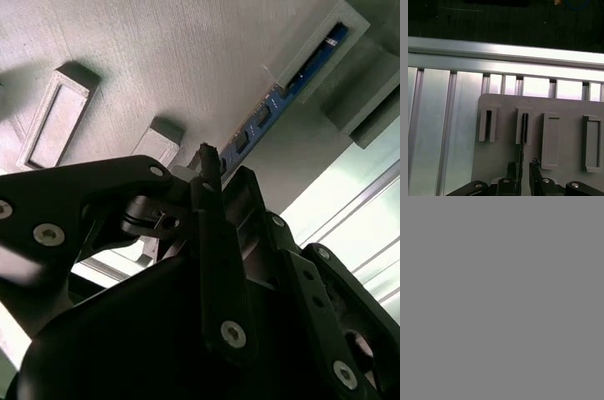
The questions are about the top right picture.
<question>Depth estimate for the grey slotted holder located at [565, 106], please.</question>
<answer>Roughly 180mm from the viewpoint.</answer>
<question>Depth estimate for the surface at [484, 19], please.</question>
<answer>Roughly 1030mm from the viewpoint.</answer>
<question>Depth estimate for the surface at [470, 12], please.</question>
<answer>Roughly 1037mm from the viewpoint.</answer>
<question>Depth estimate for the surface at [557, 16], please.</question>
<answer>Roughly 1027mm from the viewpoint.</answer>
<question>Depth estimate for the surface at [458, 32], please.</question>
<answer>Roughly 1028mm from the viewpoint.</answer>
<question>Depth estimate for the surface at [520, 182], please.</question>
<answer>Roughly 166mm from the viewpoint.</answer>
